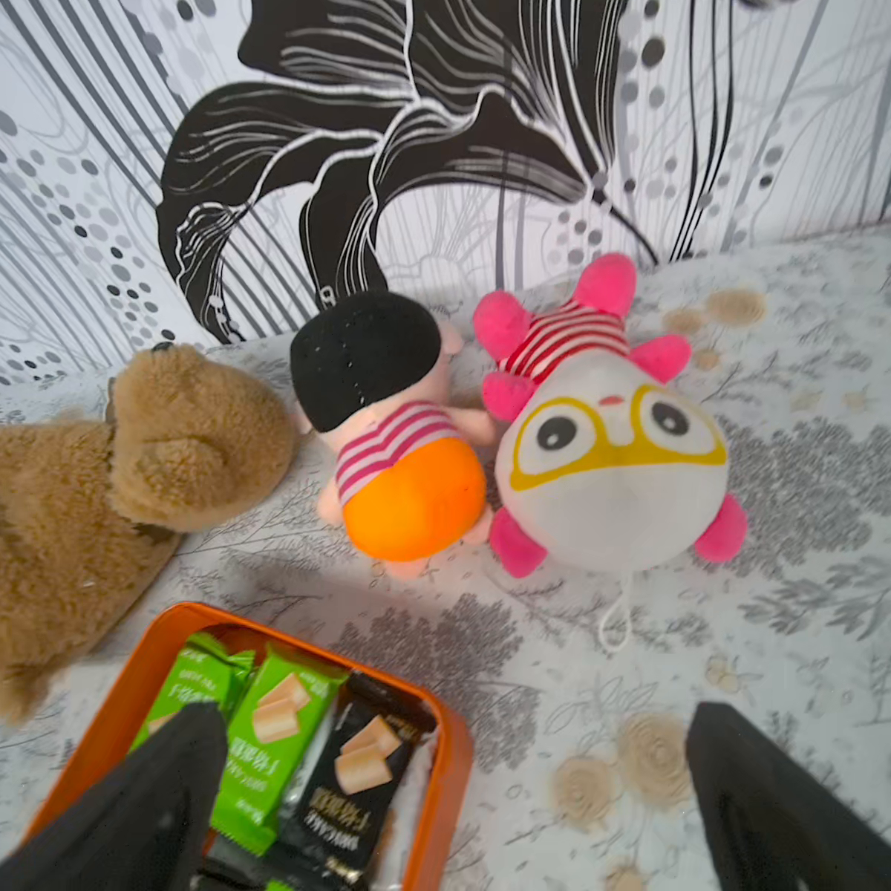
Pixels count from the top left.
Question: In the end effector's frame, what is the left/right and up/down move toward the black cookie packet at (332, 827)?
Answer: left 60 mm / down 170 mm

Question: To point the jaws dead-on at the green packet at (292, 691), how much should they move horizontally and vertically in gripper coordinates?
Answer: left 89 mm / down 140 mm

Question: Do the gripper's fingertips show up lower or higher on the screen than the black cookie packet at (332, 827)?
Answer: higher

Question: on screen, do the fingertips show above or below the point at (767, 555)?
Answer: below

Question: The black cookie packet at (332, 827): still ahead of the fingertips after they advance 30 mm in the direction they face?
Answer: yes

